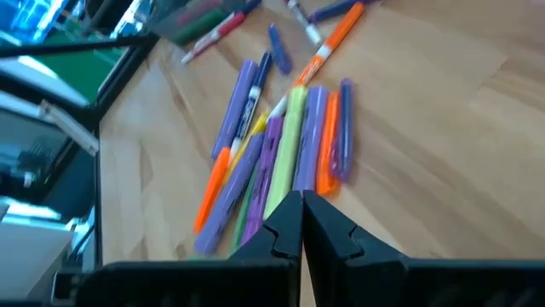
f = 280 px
Prompt: Depth reading at pixel (454, 78)?
A. 11 cm
B. 18 cm
Response: B

Prompt: Camera-to-pixel (125, 99) range?
A. 58 cm
B. 29 cm
Response: A

Prompt: Please estimate how far pixel (253, 24) lies from pixel (4, 264).
A. 503 cm
B. 835 cm
C. 303 cm
D. 1385 cm
Response: C

